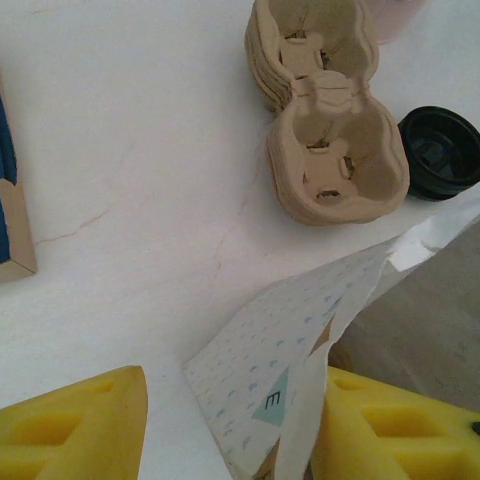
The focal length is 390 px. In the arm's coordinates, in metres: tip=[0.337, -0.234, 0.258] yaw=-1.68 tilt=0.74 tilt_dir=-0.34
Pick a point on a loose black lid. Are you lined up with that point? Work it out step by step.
Loose black lid: pixel (443, 152)
Going straight down, the gripper lands at: (164, 359)
Offset right in the picture ≈ 0.265 m
Offset up in the picture ≈ 0.191 m
Picture right, in the arm's axes = (cos(yaw), sin(yaw)) = (cos(-1.68), sin(-1.68)) = (-0.109, -0.994)
Picture up, in the arm's axes = (-sin(yaw), cos(yaw)) = (0.994, -0.109)
Move = offset right × picture right + offset up × picture up = 0.265 × (-0.109, -0.994) + 0.191 × (0.994, -0.109) = (0.161, -0.284) m
Target = tip + move = (0.337, -0.234) + (0.161, -0.284) = (0.498, -0.518) m
Distance to move = √(0.161² + (-0.284)²) = 0.326 m
Lined up (within 0.02 m)? 0.326 ≥ 0.02, so no
